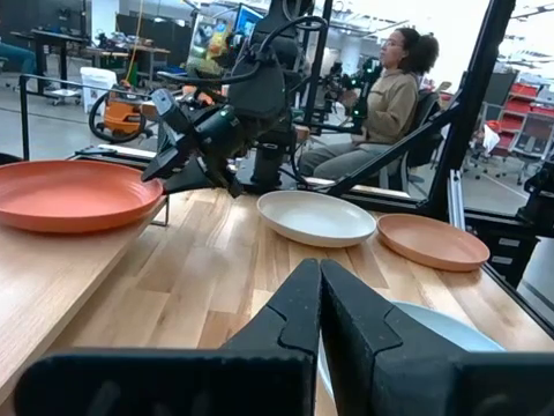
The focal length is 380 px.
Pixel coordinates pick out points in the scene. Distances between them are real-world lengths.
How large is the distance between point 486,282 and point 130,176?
1.698 ft

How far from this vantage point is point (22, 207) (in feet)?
1.38

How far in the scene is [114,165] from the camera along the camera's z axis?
526 millimetres

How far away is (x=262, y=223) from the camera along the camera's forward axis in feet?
2.07

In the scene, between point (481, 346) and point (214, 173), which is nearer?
point (481, 346)

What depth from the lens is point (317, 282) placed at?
0.280 feet

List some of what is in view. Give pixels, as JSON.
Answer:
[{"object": "person", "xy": [380, 98]}]

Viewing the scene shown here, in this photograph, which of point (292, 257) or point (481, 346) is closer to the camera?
point (481, 346)

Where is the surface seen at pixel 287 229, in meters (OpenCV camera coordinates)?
(0.017, 0.032, 0.563)

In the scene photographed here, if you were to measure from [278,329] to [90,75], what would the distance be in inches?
219.35

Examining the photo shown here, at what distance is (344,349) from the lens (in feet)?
0.24

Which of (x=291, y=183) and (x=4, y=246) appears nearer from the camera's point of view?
(x=4, y=246)

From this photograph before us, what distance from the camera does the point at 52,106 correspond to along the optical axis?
17.299 feet

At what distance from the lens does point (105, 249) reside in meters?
0.39

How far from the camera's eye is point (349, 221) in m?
0.65

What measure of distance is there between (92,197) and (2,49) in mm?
5960

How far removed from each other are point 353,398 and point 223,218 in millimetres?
567

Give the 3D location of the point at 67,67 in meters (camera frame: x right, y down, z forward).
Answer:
(-2.918, -1.957, 5.283)
